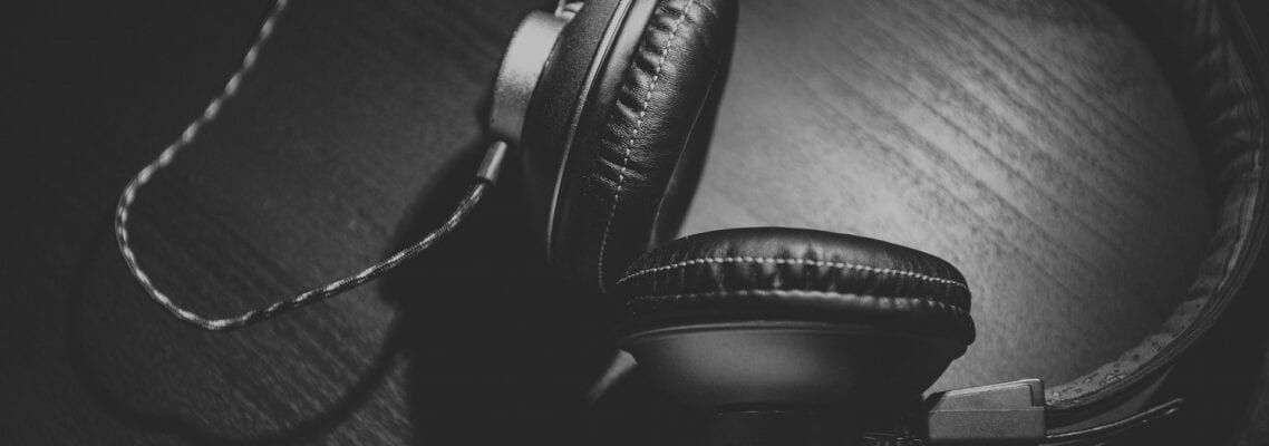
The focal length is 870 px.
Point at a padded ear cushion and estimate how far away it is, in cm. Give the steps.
Pixel: (794, 283)
Edges: (622, 275), (967, 291)
Apparent size = sqrt((967 - 622)**2 + (291 - 275)**2) = 345 px
True size ~ 7.6 cm
Depth = focal length * true size / apparent size = 870 * 7.6 / 345 = 19.2 cm
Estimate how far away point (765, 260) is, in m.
0.191
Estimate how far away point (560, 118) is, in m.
0.219
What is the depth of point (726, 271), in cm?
19.2
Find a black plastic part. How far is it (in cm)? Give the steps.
Pixel: (790, 365)
Edges: (622, 345), (962, 352)
Apparent size = sqrt((962 - 622)**2 + (352 - 345)**2) = 340 px
True size ~ 7.8 cm
Depth = focal length * true size / apparent size = 870 * 7.8 / 340 = 20.0 cm
